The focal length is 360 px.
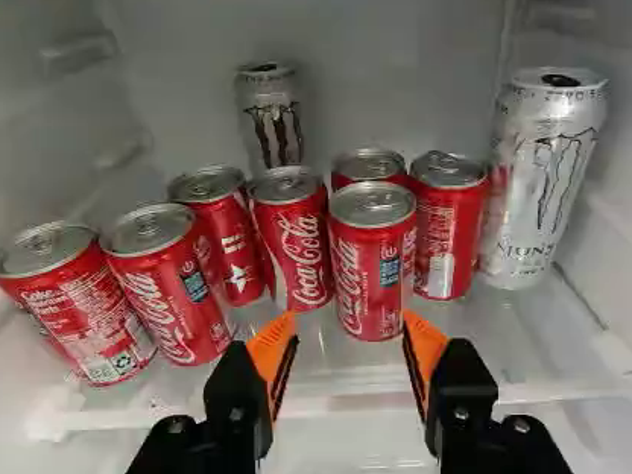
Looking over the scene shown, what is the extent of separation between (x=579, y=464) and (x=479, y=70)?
374 mm

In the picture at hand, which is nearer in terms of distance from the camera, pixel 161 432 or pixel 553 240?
pixel 161 432

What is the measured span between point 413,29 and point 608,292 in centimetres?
28.5

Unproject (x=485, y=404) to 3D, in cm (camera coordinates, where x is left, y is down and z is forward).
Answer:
(-5.9, 5.8, 11.8)

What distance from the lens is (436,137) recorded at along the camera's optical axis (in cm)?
39.8

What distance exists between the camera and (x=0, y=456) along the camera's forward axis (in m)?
0.216

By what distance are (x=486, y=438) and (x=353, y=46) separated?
0.355 m

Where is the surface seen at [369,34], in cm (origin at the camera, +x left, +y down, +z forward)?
(-5.2, -19.3, 35.6)

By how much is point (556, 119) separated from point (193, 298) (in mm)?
243

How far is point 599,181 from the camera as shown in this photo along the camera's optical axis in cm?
23.9

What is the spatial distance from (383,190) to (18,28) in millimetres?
265

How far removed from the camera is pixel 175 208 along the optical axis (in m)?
0.243

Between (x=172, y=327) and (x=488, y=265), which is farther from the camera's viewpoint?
(x=488, y=265)

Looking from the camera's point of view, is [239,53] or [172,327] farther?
[239,53]

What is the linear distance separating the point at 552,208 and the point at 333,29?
25.7 centimetres

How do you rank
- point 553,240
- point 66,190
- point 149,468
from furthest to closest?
1. point 66,190
2. point 553,240
3. point 149,468

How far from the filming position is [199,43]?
370 mm

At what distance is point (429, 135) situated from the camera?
1.305 ft

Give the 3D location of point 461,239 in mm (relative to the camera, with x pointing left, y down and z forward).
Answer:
(-102, 2, 248)

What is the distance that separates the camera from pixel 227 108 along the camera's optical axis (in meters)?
0.395

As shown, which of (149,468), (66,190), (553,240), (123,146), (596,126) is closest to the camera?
(149,468)

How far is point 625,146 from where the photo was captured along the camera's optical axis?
0.215 m

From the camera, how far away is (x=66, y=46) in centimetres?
30.6
